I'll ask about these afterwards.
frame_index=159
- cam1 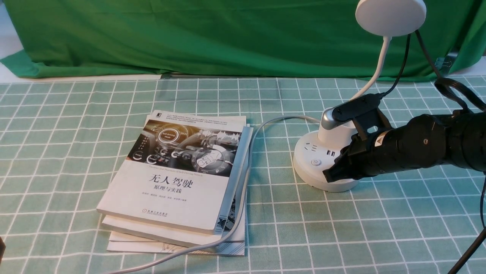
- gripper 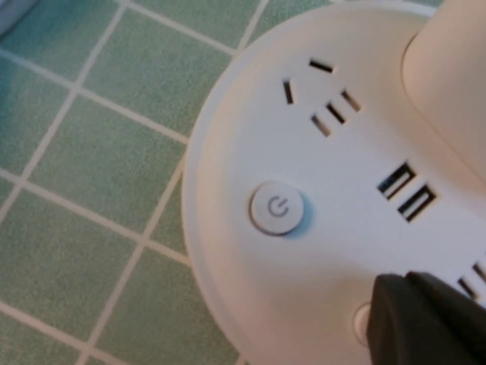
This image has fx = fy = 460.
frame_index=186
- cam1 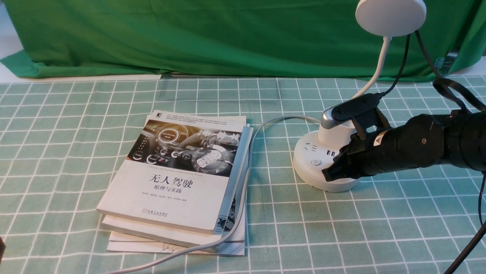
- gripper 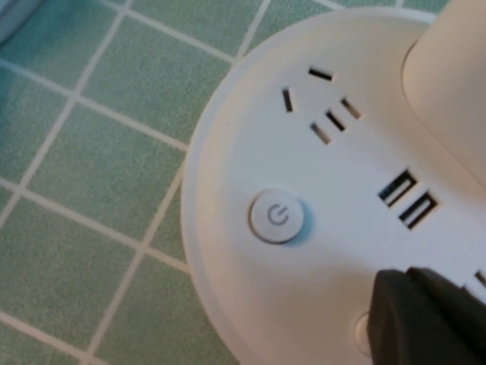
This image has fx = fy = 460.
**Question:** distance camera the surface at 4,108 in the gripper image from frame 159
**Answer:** 16.0 cm

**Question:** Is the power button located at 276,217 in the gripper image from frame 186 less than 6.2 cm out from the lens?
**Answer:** no

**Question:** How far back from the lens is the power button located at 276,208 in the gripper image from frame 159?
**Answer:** 13.0 cm

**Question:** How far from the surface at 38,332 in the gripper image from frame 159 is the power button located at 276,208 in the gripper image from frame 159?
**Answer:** 8.7 cm

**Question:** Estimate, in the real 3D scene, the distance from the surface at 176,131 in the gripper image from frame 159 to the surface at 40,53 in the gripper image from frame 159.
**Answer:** 5.7 cm

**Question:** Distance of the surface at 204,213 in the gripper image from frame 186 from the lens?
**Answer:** 13.0 cm

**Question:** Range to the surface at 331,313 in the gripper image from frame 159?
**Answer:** 12.6 cm

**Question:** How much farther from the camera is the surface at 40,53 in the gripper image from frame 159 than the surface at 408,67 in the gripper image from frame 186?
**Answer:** 2.7 cm

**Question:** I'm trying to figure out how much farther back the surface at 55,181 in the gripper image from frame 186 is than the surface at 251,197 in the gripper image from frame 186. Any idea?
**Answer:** 2.6 cm

